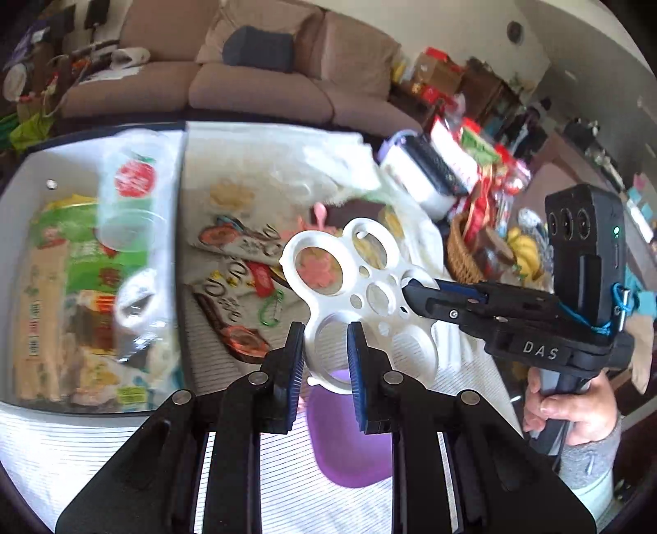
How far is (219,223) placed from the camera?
12.01 inches

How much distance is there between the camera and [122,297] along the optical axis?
174 mm

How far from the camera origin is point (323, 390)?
0.239 metres

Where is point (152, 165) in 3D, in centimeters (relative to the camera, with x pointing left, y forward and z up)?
(17.7, 20.1, 10.2)

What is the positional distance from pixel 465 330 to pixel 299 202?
0.265 m

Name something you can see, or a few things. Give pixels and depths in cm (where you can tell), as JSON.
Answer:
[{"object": "dark-walled box", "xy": [179, 274], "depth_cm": 24.8}, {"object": "white ring holder", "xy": [361, 296]}, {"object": "green carabiner", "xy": [273, 308], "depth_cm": 27.5}]

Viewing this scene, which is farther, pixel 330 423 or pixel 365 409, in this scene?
pixel 330 423

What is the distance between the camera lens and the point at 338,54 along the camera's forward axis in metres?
1.097

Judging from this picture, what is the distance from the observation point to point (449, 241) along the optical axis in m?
0.439

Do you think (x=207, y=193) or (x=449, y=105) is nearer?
(x=207, y=193)

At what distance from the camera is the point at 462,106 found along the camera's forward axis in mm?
1703

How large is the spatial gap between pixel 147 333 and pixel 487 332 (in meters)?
0.253

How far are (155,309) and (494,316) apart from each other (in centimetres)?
24.3

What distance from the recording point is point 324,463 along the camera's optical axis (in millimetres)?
189

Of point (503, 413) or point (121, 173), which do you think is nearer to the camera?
point (121, 173)

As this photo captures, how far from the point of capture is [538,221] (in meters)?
0.997

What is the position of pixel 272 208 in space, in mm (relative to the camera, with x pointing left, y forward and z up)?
(80, 368, 85)

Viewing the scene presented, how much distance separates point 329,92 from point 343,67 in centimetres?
36.7
